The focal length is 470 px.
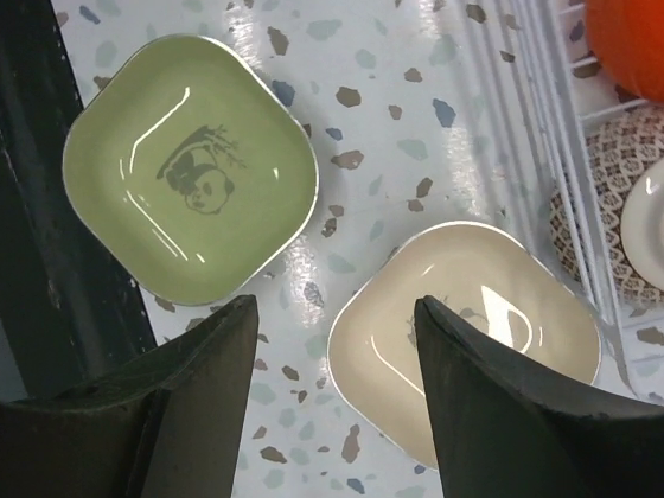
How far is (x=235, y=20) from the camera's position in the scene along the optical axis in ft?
0.98

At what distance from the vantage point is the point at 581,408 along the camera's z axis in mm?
62

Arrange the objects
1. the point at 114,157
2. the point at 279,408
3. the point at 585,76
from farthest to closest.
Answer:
the point at 279,408
the point at 114,157
the point at 585,76

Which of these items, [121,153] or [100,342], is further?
[100,342]

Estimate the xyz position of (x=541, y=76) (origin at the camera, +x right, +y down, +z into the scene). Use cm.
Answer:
(12.6, -10.4, 27.8)

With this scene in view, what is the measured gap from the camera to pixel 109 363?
0.35 meters

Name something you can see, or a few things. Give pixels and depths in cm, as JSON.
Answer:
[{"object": "grey patterned bowl", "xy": [613, 161], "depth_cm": 23.5}, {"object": "green plate", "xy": [191, 184], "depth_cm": 31.8}]

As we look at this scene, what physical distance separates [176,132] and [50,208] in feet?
0.36

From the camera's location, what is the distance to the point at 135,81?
0.944 ft

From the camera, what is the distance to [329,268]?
1.042 ft

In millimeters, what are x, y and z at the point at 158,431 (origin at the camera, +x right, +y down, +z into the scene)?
(-27, 28, 72)

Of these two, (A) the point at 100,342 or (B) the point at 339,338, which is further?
(A) the point at 100,342

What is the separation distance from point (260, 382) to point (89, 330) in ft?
0.43

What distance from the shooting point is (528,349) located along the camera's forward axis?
0.31 meters

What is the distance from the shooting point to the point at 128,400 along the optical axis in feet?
0.23

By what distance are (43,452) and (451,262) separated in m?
0.28

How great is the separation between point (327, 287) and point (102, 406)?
0.26m

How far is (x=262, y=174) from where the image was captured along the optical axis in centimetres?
31.1
